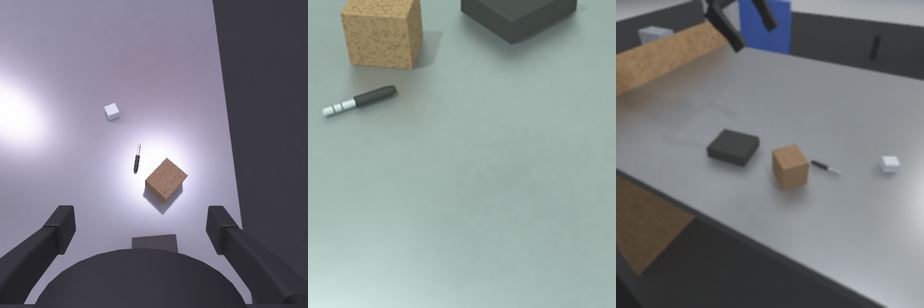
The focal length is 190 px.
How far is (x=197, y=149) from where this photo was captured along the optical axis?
0.442 meters

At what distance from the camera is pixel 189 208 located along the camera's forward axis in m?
0.393

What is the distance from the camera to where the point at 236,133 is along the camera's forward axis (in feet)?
4.396

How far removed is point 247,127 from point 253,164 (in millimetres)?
268

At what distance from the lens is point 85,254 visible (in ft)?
1.153

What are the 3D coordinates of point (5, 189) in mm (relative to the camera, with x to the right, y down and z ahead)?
(-316, 76, 387)

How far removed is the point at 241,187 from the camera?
120.1 centimetres

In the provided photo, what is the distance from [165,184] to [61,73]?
42.3cm

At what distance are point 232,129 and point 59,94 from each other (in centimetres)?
116.7

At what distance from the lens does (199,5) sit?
633mm

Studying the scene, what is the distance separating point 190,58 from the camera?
21.46 inches

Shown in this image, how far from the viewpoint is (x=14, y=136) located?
433mm

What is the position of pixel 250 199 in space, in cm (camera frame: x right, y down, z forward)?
(57.1, 27.4, 117.6)

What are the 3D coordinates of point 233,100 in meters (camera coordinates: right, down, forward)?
(0.582, -0.396, 1.443)

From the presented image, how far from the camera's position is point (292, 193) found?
1.204 m
